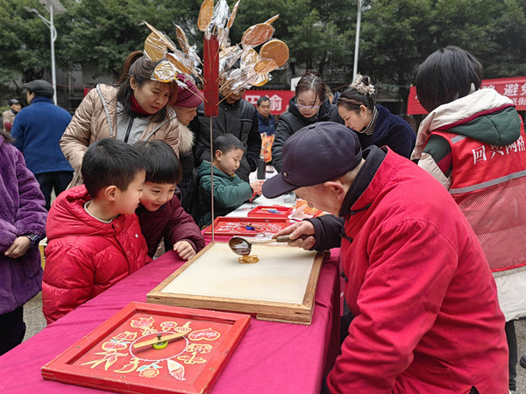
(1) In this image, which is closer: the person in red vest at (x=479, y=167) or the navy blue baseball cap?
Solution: the navy blue baseball cap
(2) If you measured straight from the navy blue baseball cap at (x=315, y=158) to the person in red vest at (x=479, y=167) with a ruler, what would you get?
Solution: about 0.69 meters
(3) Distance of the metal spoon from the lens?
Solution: about 1.73 meters
